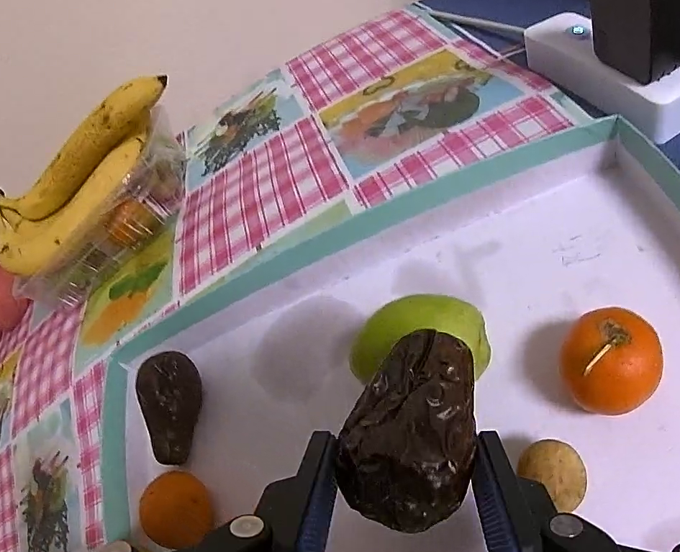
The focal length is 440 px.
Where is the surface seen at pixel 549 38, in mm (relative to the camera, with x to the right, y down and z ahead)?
(122, -153, 223)

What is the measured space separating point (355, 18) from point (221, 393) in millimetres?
373

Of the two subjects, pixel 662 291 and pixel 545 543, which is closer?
pixel 545 543

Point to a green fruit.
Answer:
(424,319)

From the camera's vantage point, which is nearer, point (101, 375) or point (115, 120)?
point (101, 375)

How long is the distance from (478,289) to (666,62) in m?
0.16

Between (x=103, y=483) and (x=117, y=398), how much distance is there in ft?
0.16

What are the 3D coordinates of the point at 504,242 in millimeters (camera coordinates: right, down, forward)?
(71, -16, 183)

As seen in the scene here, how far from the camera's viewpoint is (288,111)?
1.140ft

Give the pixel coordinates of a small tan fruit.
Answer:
(553, 473)

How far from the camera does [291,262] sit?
203 mm

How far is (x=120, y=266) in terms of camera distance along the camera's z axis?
33.6 centimetres

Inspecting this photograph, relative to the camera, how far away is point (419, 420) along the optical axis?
10.5cm

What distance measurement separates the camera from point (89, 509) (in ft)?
0.72

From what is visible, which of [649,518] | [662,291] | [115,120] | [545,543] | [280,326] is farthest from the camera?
[115,120]

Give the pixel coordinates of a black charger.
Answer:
[625, 45]

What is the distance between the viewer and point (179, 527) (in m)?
0.15

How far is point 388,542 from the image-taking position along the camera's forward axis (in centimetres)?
13.8

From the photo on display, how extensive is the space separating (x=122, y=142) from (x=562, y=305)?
1.111 feet

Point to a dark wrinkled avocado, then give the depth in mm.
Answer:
[411,430], 103 mm

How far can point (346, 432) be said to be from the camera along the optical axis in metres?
0.11
